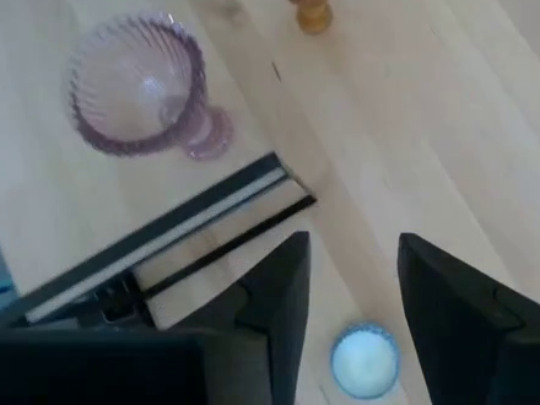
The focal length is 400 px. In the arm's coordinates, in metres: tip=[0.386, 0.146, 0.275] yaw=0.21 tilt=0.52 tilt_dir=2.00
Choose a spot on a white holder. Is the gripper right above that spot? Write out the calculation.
White holder: pixel (366, 362)
Spot straight below the gripper: (368, 245)
Error right in the picture ~ -0.002 m
Error up in the picture ~ -0.102 m
Picture right, in the arm's axes = (cos(yaw), sin(yaw)) = (cos(0.21), sin(0.21)) = (0.978, 0.208)
Picture up, in the arm's axes = (-sin(yaw), cos(yaw)) = (-0.208, 0.978)
Move = error right * picture right + error up * picture up = -0.002 * (0.978, 0.208) + (-0.102) * (-0.208, 0.978) = (0.019, -0.100) m
Goal = tip + move = (0.386, 0.146) + (0.019, -0.100) = (0.405, 0.046) m
Length of the move = sqrt(0.019**2 + (-0.100)**2) = 0.102 m
Lined up (within 0.02 m)? 0.102 >= 0.02, so no
